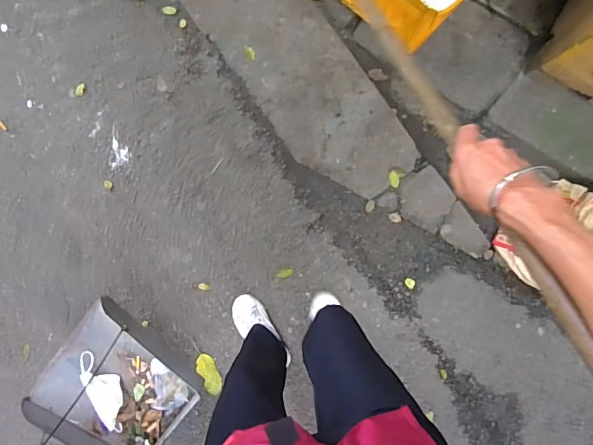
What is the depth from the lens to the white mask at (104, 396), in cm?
107.4
